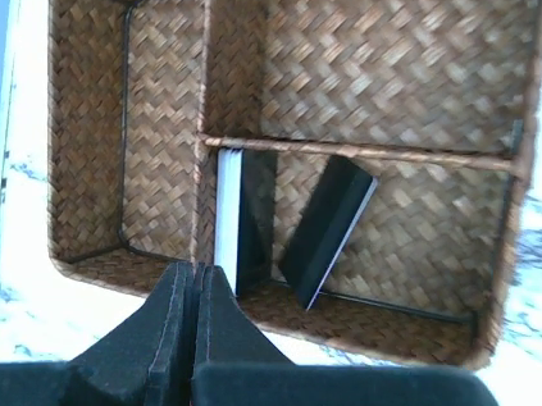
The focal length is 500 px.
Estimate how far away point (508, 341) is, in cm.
28.1
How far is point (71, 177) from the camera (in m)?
0.335
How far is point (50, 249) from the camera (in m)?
0.326
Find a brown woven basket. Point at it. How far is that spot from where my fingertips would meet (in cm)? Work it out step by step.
Where the fingertips would meet: at (198, 276), depth ≈ 14.9 cm
Brown woven basket: at (388, 53), depth ≈ 28.8 cm
Forward = object depth - fingertip depth = 28.8 - 14.9 = 13.9 cm
Right of the fingertips ≈ 10.4 cm
Down from the fingertips ≈ -11.1 cm
Distance = sqrt(forward^2 + right^2 + down^2) = sqrt(13.9^2 + 10.4^2 + (-11.1)^2) = 20.6 cm
